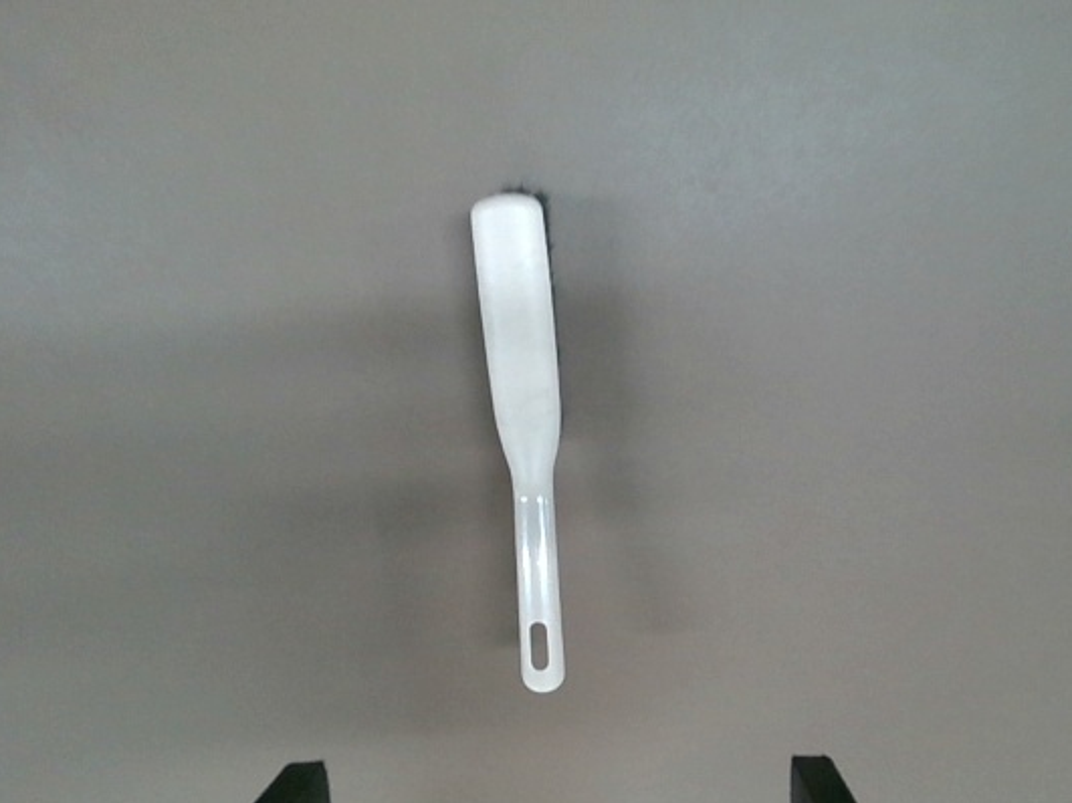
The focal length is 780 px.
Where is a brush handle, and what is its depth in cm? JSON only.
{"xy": [533, 505], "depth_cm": 44.7}
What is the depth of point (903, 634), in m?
0.533
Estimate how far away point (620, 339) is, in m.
0.469
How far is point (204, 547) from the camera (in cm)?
51.4
